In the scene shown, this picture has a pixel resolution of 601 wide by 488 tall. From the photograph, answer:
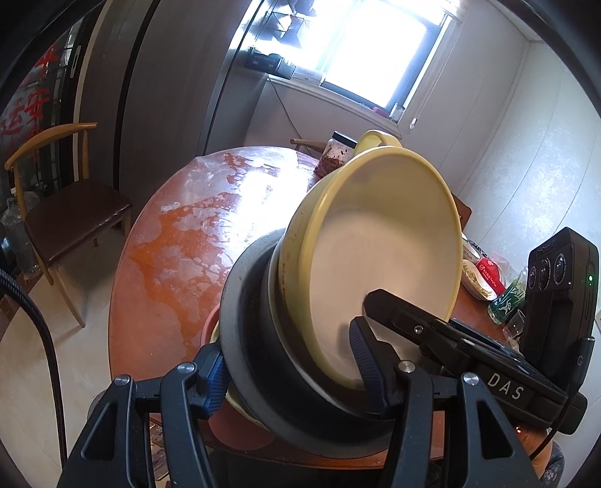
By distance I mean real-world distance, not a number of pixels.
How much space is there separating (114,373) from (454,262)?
25.1cm

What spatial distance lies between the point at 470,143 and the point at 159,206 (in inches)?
71.06

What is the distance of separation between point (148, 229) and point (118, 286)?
0.299 feet

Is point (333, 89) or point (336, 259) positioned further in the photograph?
point (333, 89)

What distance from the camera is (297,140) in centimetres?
116.9

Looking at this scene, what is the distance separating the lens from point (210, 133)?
0.799 metres

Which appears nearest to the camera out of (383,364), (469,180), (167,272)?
(383,364)

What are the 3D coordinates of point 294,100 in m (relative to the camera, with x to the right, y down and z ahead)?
(-0.026, -0.985, 1.148)

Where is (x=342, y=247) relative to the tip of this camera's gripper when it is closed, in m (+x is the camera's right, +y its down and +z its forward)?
(0.026, -0.044, 0.001)

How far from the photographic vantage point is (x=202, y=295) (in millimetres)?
209

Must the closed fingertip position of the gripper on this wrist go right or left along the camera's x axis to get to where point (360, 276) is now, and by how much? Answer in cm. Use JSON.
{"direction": "right", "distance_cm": 3.8}

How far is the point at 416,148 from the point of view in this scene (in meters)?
1.241

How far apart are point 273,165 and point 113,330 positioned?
0.517m

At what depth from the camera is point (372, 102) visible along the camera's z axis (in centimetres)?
116.5

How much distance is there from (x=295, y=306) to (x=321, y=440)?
6.2cm

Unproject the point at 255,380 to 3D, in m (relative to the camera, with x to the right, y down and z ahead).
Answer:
(-0.018, 0.048, 0.085)

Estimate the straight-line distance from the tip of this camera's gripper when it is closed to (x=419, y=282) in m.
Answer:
0.082

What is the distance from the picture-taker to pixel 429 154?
124.7 cm

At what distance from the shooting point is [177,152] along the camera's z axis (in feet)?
2.532

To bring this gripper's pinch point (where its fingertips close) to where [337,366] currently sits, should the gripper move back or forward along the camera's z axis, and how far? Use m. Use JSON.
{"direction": "back", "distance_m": 0.036}

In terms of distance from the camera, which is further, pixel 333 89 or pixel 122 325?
pixel 333 89

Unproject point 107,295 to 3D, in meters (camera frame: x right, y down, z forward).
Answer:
(-0.904, 0.154, 0.813)

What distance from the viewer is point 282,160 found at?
2.005ft

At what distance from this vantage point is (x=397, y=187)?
116mm

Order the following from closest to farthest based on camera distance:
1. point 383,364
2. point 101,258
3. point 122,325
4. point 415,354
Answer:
point 383,364, point 415,354, point 122,325, point 101,258

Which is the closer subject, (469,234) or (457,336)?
(457,336)

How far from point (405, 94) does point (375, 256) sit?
5.190 ft
